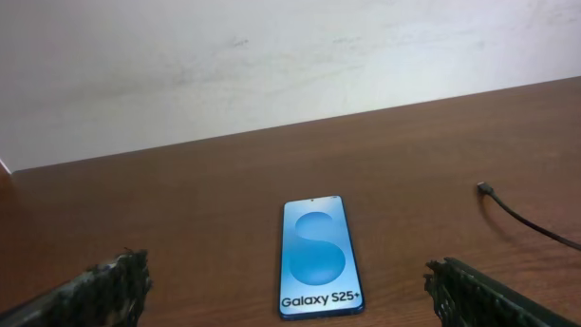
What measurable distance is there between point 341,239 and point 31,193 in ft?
1.828

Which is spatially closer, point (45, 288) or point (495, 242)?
point (495, 242)

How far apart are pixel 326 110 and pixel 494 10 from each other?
0.350 m

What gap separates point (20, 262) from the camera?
38.6 cm

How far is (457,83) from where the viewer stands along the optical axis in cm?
60.8

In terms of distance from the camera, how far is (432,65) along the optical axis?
1.928 feet

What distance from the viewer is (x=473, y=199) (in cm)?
35.6

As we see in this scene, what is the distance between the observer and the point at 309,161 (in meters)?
0.492

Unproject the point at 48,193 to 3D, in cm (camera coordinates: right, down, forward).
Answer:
(-42.0, 5.2, 53.6)

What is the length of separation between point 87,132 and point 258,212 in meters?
0.439

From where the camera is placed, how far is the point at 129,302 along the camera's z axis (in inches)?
3.66

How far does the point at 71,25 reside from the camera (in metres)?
0.521

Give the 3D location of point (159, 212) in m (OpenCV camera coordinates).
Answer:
(-0.185, 0.069, 0.434)

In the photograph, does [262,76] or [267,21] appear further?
[262,76]

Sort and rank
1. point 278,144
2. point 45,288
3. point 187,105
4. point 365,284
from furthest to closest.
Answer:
point 187,105
point 278,144
point 45,288
point 365,284

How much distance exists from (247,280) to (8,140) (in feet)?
2.035

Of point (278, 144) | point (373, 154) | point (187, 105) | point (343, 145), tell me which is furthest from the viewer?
point (187, 105)

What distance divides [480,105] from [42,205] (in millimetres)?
787

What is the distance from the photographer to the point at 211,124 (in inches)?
24.43

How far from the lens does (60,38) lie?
0.530m

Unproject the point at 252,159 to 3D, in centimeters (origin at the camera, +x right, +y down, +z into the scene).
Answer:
(-6.5, -0.7, 52.6)

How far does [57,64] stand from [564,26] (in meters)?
0.933

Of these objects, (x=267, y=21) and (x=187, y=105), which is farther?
(x=187, y=105)
